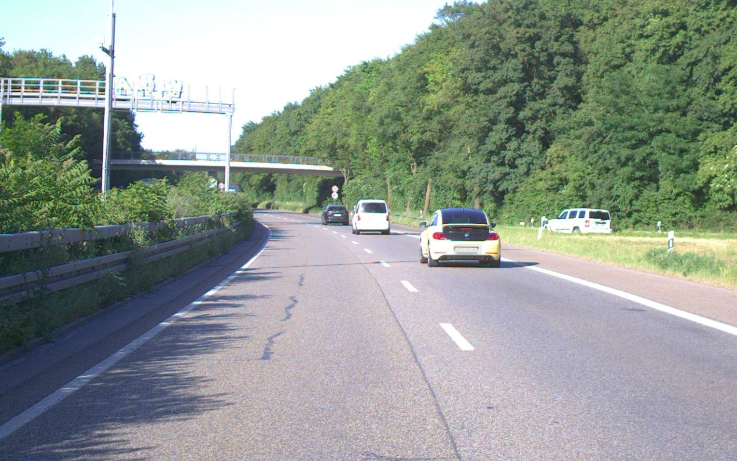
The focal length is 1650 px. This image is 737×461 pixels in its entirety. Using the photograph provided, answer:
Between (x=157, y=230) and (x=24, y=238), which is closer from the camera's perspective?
(x=24, y=238)

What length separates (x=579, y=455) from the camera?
10.3m

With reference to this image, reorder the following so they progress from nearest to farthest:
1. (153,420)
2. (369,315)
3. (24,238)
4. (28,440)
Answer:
(28,440)
(153,420)
(24,238)
(369,315)

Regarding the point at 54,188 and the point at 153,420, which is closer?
the point at 153,420

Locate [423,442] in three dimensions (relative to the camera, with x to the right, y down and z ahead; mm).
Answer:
(357, 1371, 10776)

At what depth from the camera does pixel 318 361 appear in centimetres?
1615

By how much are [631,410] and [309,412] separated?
247cm

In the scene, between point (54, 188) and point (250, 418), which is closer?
point (250, 418)

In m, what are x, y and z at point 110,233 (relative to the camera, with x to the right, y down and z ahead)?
(-3.70, 0.05, 23.82)

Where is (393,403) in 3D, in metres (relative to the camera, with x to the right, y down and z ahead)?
(0.19, 1.33, 12.80)

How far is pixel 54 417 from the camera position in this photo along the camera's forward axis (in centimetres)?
1191

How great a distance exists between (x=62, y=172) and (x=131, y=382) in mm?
9751

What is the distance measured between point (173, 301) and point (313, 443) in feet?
50.0

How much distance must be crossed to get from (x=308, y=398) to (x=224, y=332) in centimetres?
646

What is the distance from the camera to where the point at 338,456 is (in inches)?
400

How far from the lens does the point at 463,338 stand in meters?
19.2

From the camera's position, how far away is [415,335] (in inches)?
773

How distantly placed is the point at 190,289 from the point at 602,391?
15.7 meters

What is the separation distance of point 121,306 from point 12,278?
5.82m

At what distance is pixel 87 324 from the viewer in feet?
65.9

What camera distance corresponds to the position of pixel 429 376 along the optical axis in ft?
49.0

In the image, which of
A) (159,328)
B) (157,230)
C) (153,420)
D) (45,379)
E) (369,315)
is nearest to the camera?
(153,420)

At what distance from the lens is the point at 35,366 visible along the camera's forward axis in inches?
622
